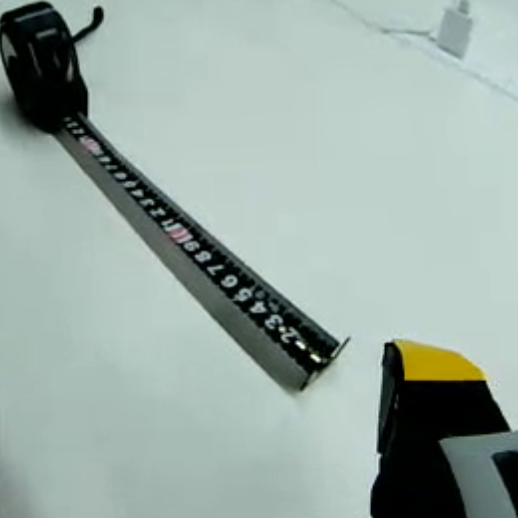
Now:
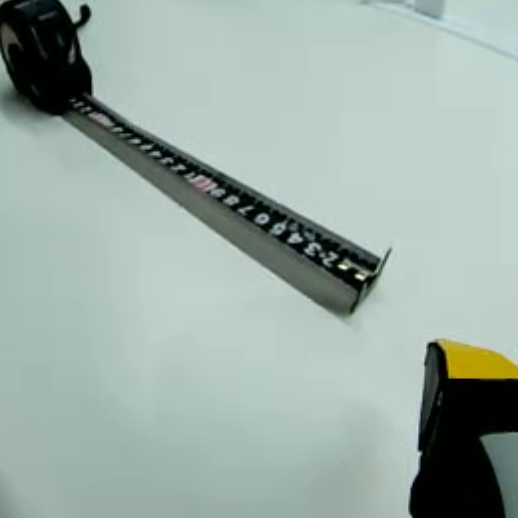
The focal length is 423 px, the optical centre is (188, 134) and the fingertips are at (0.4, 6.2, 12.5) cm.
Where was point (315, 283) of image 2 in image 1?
[271, 355]
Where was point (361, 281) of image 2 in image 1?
[315, 364]
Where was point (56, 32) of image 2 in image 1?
[53, 52]
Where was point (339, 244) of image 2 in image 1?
[301, 320]
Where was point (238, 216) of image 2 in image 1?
[205, 275]
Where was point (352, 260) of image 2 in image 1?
[309, 340]
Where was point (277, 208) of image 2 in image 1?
[247, 271]
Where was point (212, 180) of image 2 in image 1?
[188, 230]
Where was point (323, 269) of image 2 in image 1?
[279, 346]
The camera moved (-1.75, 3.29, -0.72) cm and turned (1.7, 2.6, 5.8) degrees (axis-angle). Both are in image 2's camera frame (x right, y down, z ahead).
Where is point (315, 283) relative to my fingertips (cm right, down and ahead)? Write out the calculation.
Match in image 1: (271, 355)
Lens distortion: too large to triangulate
Estimated depth ≈ 17.6 cm
Right of the camera ≈ 5.7 cm
Down from the camera ≈ 6.7 cm
Offset = (right, down, depth) - fingertips = (5.7, 6.7, 17.6) - (0.4, 6.2, 12.5) = (5.3, 0.5, 5.1) cm
If I closed now, would that point be between the fingertips? no
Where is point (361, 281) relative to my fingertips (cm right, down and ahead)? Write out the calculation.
Match in image 1: (315, 364)
Lens distortion: too large to triangulate
Estimated depth ≈ 16.0 cm
Right of the camera ≈ 7.3 cm
Down from the camera ≈ 6.2 cm
Offset = (right, down, depth) - fingertips = (7.3, 6.2, 16.0) - (0.4, 6.2, 12.5) = (6.9, 0.0, 3.5) cm
If I closed now, would that point be between the fingertips? no
